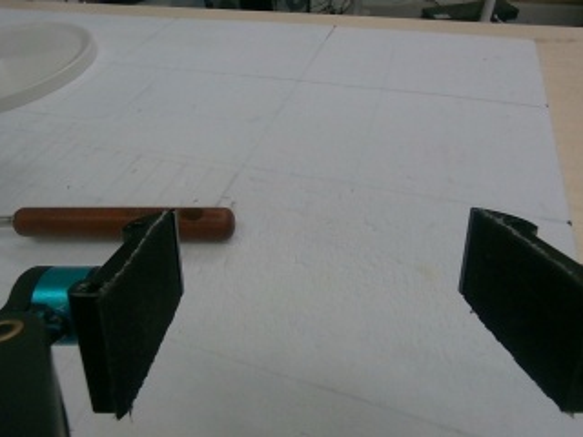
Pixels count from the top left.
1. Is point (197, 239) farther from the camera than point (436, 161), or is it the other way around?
Point (436, 161) is further away.
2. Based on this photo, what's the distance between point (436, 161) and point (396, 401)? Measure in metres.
0.16 m or so.
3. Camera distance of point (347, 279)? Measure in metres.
Looks like 0.20 m.
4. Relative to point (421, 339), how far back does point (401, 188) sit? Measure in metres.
Looks like 0.07 m.
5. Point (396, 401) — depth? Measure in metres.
That's 0.16 m.
